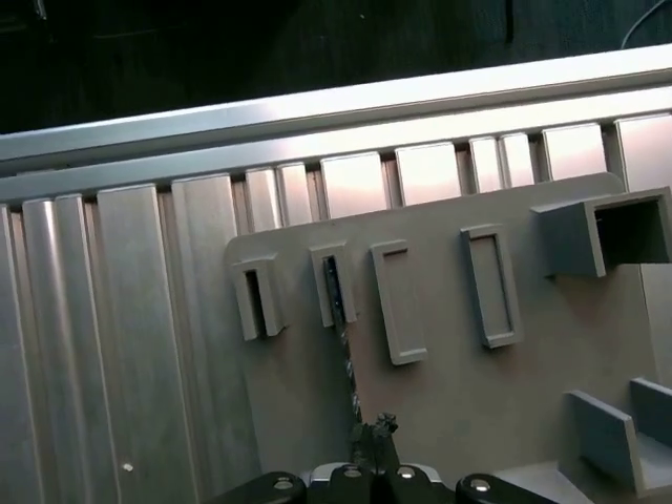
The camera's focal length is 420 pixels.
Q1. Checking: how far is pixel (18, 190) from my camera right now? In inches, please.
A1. 8.4 in

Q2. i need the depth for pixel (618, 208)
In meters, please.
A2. 0.189 m

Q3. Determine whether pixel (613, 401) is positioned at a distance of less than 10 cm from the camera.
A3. no

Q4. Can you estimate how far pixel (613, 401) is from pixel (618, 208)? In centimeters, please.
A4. 10.0 cm

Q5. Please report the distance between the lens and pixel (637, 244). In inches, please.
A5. 7.5 in

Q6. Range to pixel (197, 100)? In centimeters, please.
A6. 103.3 cm

